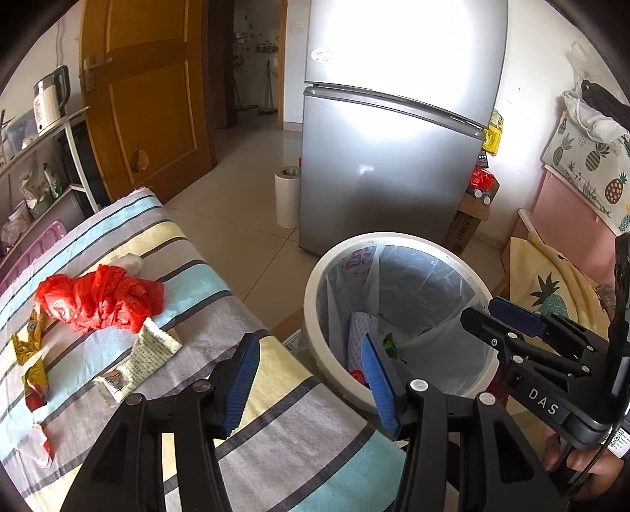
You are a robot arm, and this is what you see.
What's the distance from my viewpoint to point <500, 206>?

36.0 inches.

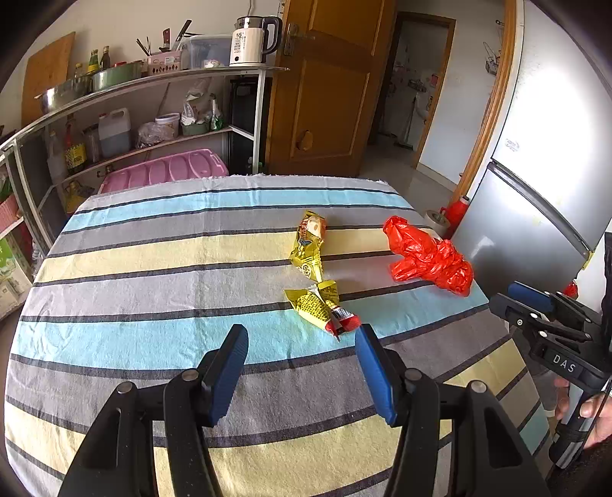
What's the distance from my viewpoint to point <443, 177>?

80.8 inches.

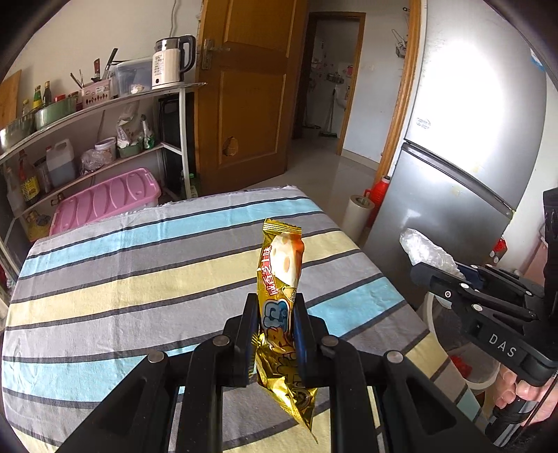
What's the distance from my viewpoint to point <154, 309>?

7.6 inches.

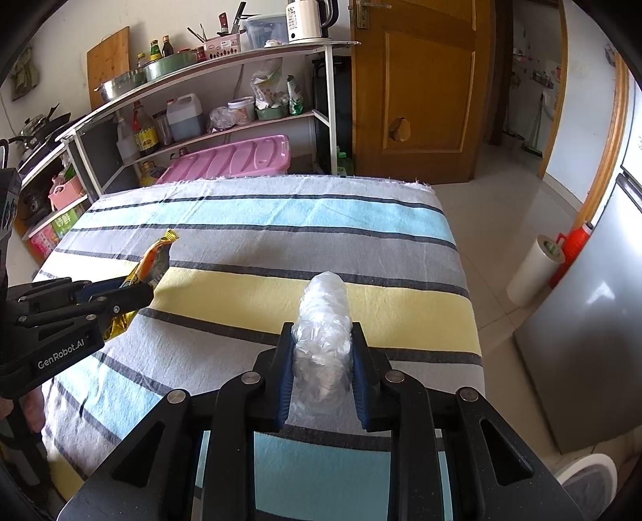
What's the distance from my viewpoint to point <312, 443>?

3.9 inches.

